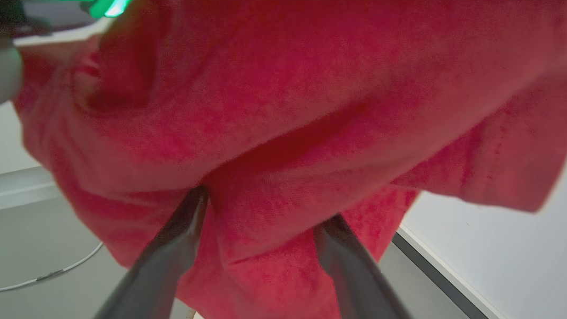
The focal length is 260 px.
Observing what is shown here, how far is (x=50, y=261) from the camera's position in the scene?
1.782 ft

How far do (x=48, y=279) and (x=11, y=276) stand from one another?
83mm

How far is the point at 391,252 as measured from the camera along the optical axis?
738 mm

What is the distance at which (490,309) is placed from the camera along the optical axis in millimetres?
604

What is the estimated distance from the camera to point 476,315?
0.62 m

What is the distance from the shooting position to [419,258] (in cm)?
74.2

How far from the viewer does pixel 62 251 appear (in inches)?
22.48

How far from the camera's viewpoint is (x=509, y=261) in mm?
574

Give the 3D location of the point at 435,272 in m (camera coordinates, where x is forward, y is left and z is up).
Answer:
(0.709, -0.409, -0.305)

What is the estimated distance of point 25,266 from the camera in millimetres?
515

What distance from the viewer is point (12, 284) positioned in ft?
1.52

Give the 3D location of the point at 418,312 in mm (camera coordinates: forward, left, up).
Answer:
(600, -314, -358)

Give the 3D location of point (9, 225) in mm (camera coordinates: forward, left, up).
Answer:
(565, 686, -164)
